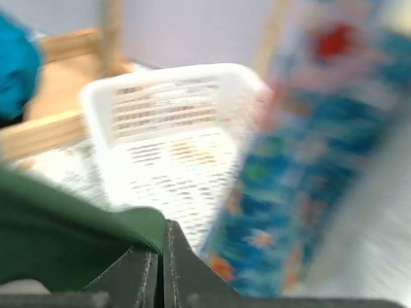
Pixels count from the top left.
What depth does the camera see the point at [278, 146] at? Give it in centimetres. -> That's 18.7 cm.
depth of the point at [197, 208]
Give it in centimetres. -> It's 53.1 cm away.
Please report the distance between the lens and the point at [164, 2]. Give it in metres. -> 0.698 m or so.
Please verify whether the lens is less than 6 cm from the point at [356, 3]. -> Nope.
